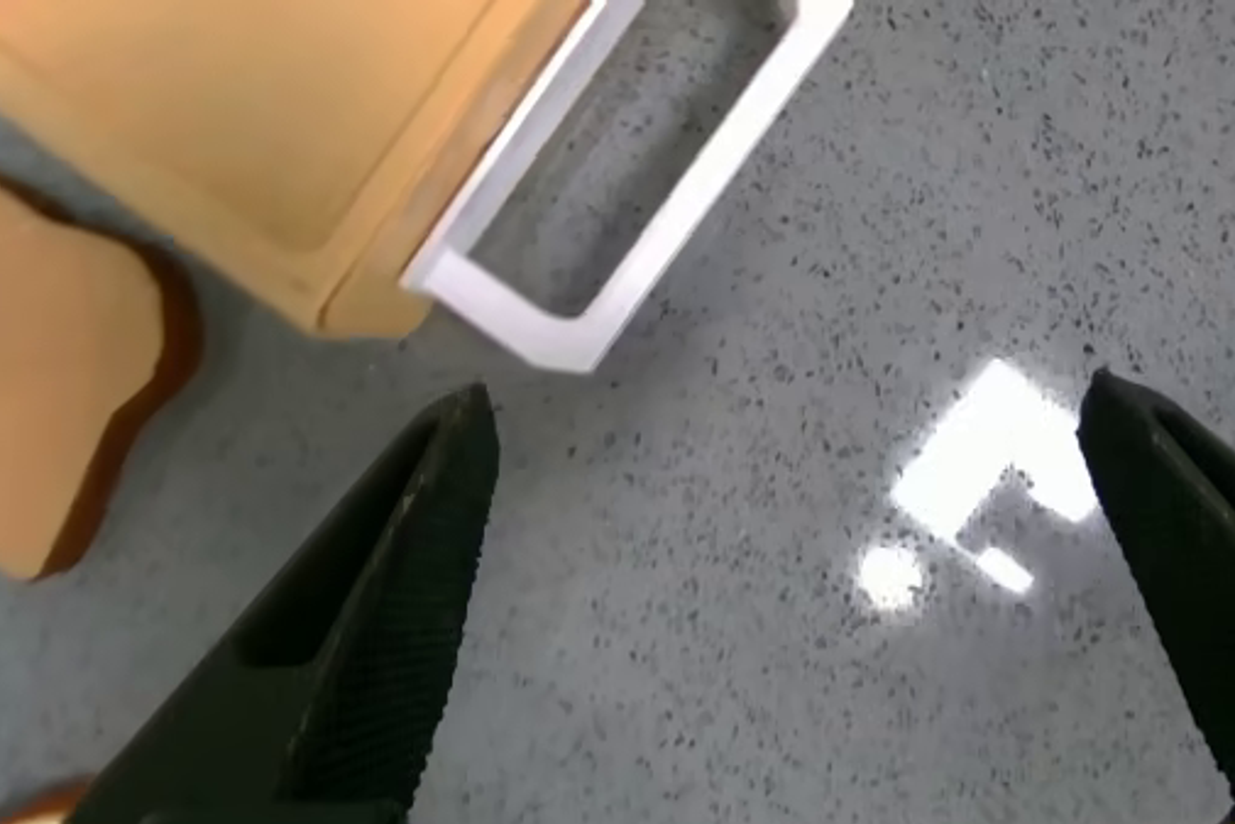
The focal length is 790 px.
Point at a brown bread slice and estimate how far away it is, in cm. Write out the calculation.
Pixel: (47, 367)
Edge pixels: (80, 226), (80, 558)
Span in pixels = 558 - 226 = 332 px
Actual span ≈ 11.2 cm
Distance from the camera = focal length * actual span / span in pixels = 790 * 11.2 / 332 = 26.7 cm
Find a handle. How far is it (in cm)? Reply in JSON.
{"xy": [712, 179], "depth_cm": 22.9}
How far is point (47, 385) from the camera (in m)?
0.246
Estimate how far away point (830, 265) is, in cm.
27.5
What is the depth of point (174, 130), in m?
0.189
